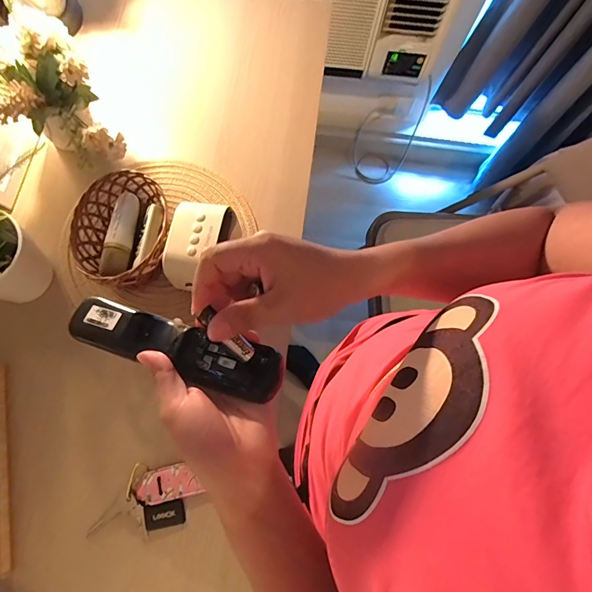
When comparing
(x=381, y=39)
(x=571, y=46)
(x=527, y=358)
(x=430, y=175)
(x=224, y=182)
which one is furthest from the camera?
(x=430, y=175)

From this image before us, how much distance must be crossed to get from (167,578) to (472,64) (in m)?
1.433

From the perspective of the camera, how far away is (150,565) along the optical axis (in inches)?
17.25

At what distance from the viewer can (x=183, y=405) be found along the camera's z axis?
24.7 centimetres

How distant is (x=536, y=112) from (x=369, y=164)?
1.643 feet

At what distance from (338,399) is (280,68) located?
57.2cm

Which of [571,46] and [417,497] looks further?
[571,46]

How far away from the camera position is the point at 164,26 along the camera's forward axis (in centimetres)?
68.4

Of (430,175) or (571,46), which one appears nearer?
(571,46)

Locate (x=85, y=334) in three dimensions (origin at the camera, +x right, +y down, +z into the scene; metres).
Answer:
(-0.175, 0.033, 0.305)

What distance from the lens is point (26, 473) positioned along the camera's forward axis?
453 mm

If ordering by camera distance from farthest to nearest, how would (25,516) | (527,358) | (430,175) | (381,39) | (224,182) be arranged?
(430,175), (381,39), (224,182), (25,516), (527,358)

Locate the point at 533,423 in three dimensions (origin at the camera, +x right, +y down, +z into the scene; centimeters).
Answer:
(11.4, 6.2, 18.8)

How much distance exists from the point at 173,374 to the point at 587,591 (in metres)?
0.236

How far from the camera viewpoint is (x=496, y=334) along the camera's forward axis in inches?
8.88

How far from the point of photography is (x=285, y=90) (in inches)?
25.94

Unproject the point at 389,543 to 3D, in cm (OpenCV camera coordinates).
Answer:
(4.8, 12.7, 19.1)

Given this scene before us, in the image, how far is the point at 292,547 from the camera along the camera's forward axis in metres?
0.249

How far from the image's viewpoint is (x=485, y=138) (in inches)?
52.14

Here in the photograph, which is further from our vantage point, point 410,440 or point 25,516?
point 25,516

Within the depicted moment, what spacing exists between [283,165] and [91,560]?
0.615 m

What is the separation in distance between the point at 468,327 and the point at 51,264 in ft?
1.791

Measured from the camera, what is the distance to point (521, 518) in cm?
16.4
